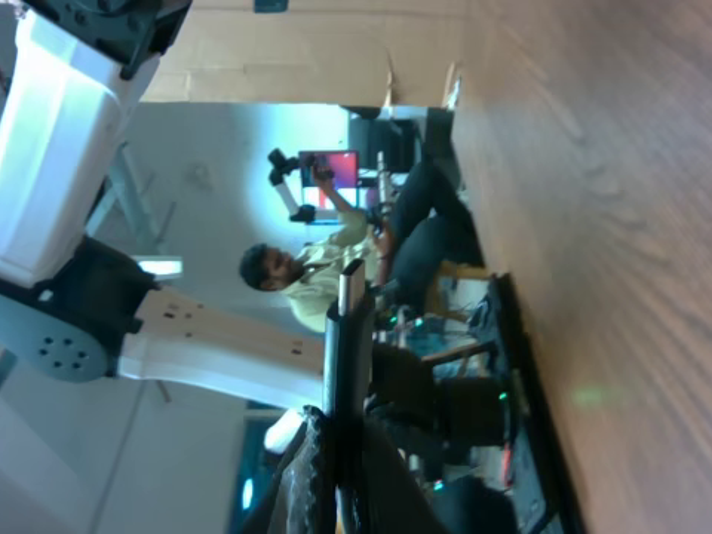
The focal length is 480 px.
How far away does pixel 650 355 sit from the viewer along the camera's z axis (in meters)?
0.269

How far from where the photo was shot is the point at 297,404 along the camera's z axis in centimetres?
39.5

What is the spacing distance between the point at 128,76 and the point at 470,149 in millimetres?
519

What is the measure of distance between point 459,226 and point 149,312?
155.8 cm

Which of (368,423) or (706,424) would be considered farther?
(706,424)

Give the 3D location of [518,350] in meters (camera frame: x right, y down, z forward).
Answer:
(0.155, 0.080, 0.459)

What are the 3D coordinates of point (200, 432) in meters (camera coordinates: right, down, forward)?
(-1.368, 1.459, 4.244)

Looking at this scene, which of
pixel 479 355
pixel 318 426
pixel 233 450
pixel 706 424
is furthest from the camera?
pixel 233 450

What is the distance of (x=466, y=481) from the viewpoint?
118.4 centimetres

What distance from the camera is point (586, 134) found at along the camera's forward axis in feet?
1.132

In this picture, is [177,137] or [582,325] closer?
[582,325]

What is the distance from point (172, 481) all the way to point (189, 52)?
13.224ft

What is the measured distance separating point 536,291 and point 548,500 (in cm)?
17.5

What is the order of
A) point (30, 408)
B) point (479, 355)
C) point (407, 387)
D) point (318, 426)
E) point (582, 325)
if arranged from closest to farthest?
point (318, 426)
point (582, 325)
point (407, 387)
point (479, 355)
point (30, 408)

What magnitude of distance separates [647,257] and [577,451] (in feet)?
0.543

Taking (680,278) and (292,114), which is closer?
(680,278)

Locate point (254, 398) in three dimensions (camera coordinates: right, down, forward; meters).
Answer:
(-0.083, 0.107, 0.393)

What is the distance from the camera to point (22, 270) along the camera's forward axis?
12.78 inches

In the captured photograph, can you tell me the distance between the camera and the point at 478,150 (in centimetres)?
64.0

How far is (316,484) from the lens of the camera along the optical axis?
0.067 metres

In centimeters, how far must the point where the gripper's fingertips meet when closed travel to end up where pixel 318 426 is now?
1.5

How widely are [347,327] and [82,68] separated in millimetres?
247

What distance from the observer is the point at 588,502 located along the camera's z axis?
13.38 inches

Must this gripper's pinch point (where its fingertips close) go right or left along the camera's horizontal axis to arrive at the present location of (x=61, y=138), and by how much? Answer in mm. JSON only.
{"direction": "left", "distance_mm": 170}

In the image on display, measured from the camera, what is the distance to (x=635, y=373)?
0.284 m

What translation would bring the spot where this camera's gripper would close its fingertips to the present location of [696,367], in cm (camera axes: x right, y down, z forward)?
(16.6, 1.5, 13.8)

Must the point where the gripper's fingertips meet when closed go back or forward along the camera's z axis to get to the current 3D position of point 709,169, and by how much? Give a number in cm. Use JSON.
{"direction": "forward", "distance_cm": 13.0}
